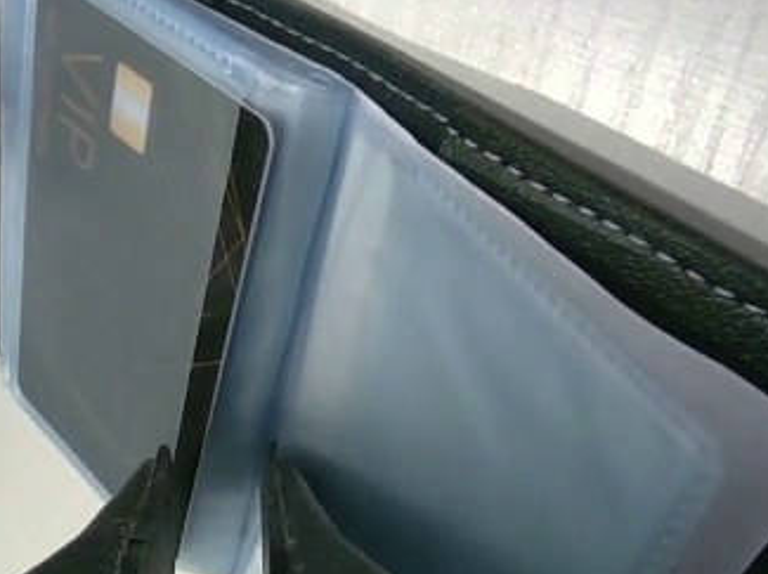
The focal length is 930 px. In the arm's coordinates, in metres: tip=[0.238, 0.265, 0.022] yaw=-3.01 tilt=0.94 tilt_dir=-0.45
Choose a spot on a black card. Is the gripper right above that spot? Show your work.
Black card: pixel (147, 164)
Where the gripper would land: (218, 482)
Offset right in the image ≈ -0.009 m
Offset up in the image ≈ 0.051 m
Image right, in the arm's axes = (cos(yaw), sin(yaw)) = (cos(-3.01), sin(-3.01)) = (-0.991, -0.131)
Image up, in the arm's axes = (-sin(yaw), cos(yaw)) = (0.131, -0.991)
Move = offset right × image right + offset up × image up = -0.009 × (-0.991, -0.131) + 0.051 × (0.131, -0.991) = (0.016, -0.049) m
Goal = tip + move = (0.238, 0.265) + (0.016, -0.049) = (0.254, 0.216) m
Length of the move = √(0.016² + (-0.049)²) = 0.052 m
Lined up (within 0.02 m)? 0.052 ≥ 0.02, so no
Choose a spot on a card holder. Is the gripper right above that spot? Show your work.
Card holder: pixel (766, 454)
Where the gripper would land: (218, 482)
Offset right in the image ≈ 0.077 m
Offset up in the image ≈ 0.036 m
Image right, in the arm's axes = (cos(yaw), sin(yaw)) = (cos(-3.01), sin(-3.01)) = (-0.991, -0.131)
Image up, in the arm's axes = (-sin(yaw), cos(yaw)) = (0.131, -0.991)
Move = offset right × image right + offset up × image up = 0.077 × (-0.991, -0.131) + 0.036 × (0.131, -0.991) = (-0.072, -0.046) m
Goal = tip + move = (0.238, 0.265) + (-0.072, -0.046) = (0.166, 0.219) m
Length of the move = √((-0.072)² + (-0.046)²) = 0.085 m
Lined up (within 0.02 m)? 0.085 ≥ 0.02, so no
